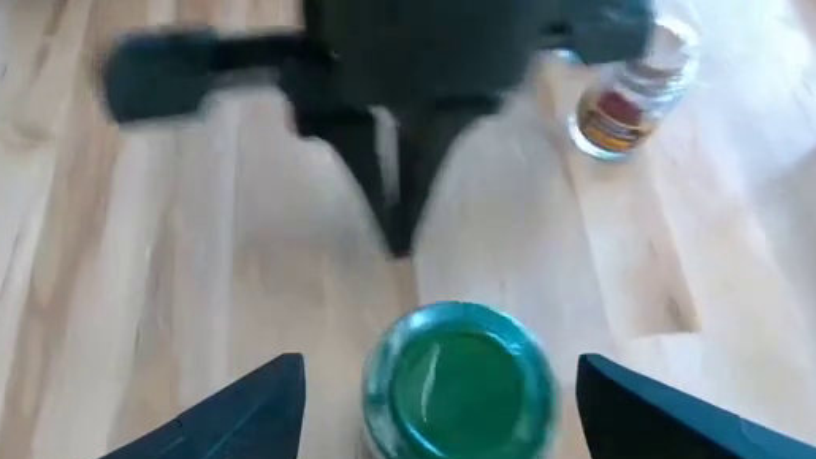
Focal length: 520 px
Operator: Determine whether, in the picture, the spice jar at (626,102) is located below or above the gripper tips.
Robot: In the picture, the spice jar at (626,102) is above the gripper tips.
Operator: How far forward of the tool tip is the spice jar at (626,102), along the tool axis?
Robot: Something like 0.168 metres.
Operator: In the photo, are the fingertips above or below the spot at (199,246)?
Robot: In the photo, the fingertips are below the spot at (199,246).
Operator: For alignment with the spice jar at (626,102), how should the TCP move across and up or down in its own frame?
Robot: Needs 0.102 metres right and 0.053 metres up to point at the spice jar at (626,102).
